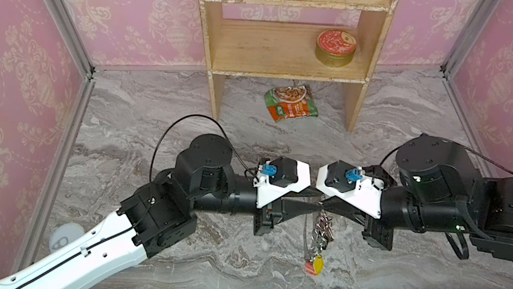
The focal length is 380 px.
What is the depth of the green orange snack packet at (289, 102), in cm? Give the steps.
Endpoints: (266, 104), (312, 99)
Real size ≈ 13.7 cm
Size in pixels = √((312 − 266)² + (104 − 99)²) = 46 px
Distance = focal length × real size / size in pixels = 380 × 13.7 / 46 = 113.2 cm
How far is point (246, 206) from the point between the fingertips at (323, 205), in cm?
13.1
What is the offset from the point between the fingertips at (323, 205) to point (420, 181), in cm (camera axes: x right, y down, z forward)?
7.4, -7.1, -17.0
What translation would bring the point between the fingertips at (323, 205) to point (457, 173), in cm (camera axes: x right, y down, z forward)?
10.2, -8.5, -19.3
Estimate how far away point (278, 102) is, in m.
1.133
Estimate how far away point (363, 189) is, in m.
0.474
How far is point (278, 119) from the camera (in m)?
1.096
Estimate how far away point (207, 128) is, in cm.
108.4
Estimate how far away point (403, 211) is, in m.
0.474
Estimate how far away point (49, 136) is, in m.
1.056
